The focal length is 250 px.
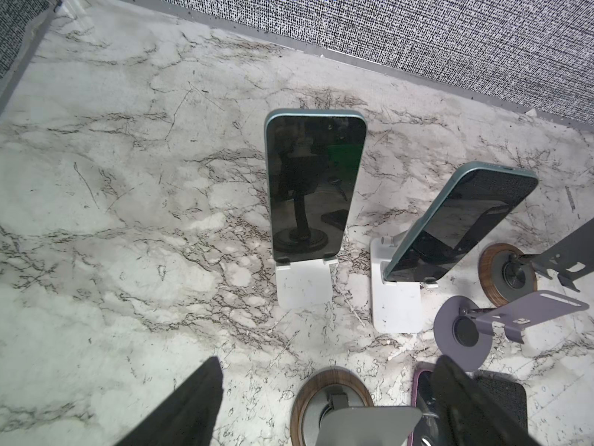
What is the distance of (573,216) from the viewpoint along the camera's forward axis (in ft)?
1.19

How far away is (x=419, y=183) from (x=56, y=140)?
18.05 inches

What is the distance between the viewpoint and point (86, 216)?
0.30 m

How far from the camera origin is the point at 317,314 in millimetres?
292

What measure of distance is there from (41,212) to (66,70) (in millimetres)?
174

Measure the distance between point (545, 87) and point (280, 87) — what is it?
478mm

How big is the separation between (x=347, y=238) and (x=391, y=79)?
0.890 ft

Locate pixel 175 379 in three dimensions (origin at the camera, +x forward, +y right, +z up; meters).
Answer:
(0.264, -0.120, -0.148)

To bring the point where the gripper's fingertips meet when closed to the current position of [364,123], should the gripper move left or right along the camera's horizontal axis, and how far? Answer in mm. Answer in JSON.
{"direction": "right", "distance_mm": 35}

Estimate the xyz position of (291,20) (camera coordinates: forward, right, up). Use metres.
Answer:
(0.406, -0.006, 0.302)

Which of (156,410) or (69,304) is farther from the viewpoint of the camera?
(69,304)

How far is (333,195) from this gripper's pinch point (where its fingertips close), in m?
0.13

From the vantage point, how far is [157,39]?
0.37 m

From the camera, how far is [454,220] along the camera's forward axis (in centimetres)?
19.0

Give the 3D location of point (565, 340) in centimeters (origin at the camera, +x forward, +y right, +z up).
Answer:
(30.8, 38.2, -15.6)

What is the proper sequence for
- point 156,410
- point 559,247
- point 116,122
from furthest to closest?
1. point 116,122
2. point 559,247
3. point 156,410

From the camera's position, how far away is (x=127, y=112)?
1.115 ft

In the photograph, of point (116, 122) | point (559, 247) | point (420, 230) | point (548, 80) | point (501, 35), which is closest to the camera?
point (420, 230)

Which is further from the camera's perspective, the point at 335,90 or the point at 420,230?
the point at 335,90

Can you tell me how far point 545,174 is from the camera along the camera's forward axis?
381mm

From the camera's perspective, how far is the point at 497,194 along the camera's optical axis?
171mm

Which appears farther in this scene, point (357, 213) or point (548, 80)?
point (548, 80)

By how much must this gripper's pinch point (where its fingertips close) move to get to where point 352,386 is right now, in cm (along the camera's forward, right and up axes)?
(17.3, 5.1, -11.7)

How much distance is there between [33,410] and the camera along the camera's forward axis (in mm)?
250

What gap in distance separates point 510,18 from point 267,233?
45.9 centimetres

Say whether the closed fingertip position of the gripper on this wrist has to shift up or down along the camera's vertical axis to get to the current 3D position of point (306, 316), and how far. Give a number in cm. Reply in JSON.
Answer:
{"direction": "down", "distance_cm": 5.1}

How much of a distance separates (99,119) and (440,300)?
47.8 cm
